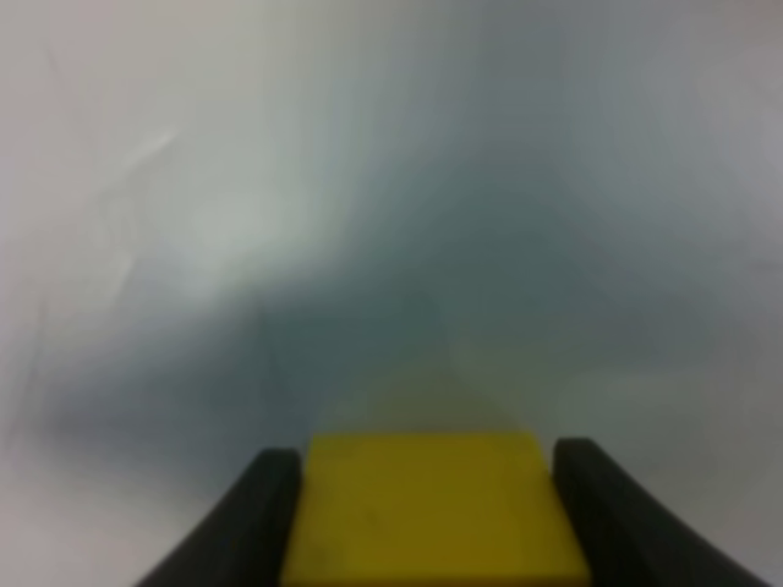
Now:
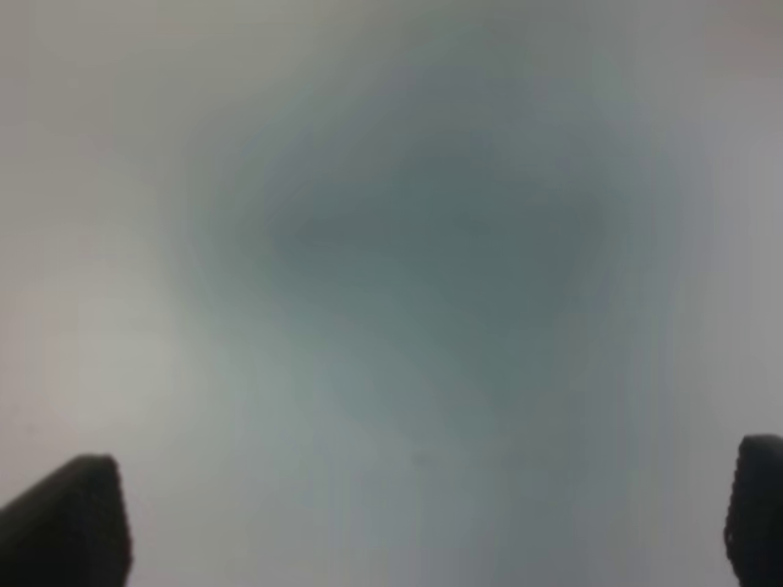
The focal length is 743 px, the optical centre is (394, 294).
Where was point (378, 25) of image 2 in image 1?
out of view
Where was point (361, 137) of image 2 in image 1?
out of view
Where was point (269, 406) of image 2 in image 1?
out of view
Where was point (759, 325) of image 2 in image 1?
out of view
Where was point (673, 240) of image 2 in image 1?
out of view
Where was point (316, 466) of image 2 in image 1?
out of view
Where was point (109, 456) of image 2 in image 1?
on the gripper
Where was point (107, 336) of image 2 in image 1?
out of view
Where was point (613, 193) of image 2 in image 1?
out of view
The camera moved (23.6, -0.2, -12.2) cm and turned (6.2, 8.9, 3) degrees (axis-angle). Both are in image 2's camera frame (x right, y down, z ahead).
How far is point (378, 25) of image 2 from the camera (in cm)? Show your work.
Same point in image 1: out of view, so can't triangulate
Estimated depth ≈ 28.6 cm
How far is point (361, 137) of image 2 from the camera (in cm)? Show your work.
Same point in image 1: out of view, so can't triangulate
Estimated depth ≈ 28.9 cm
